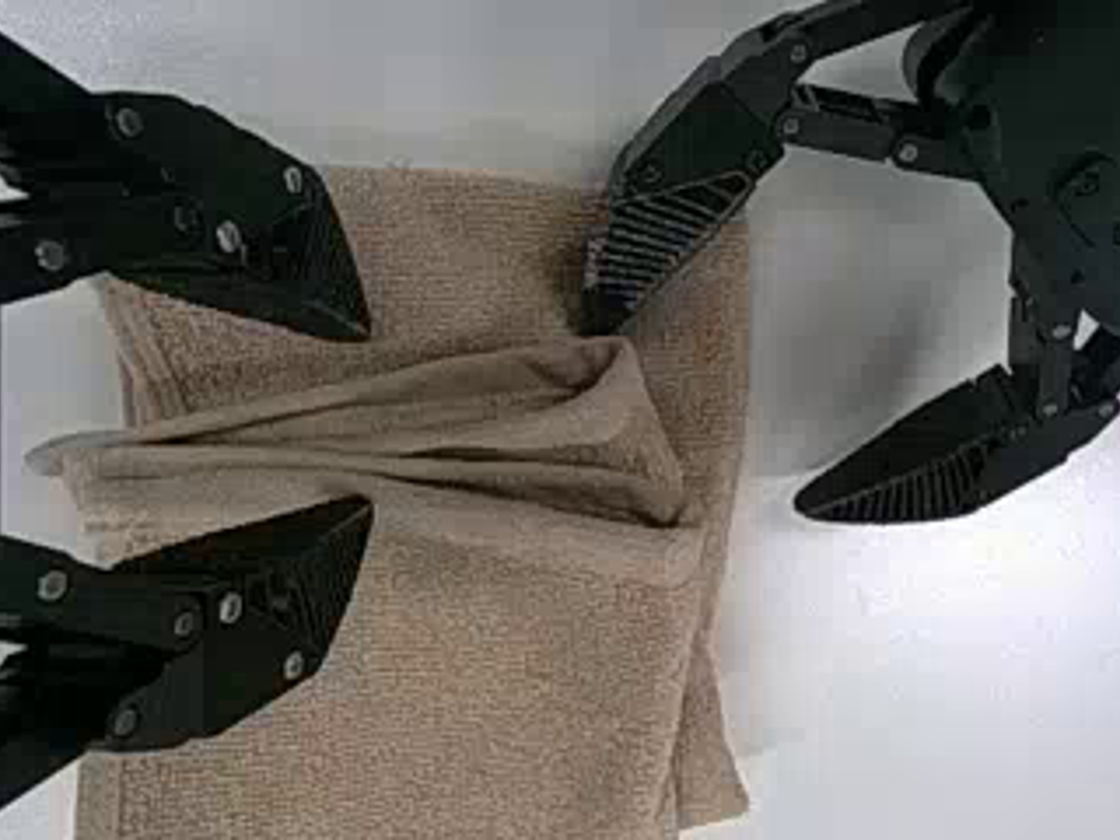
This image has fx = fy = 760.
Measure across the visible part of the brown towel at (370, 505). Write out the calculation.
Real size ≈ 17.9 cm
Endpoints: (82, 505), (729, 505)
Apparent size = 729 − 82 = 647 px
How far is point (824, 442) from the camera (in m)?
0.261
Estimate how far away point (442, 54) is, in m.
0.198
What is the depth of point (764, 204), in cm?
22.9
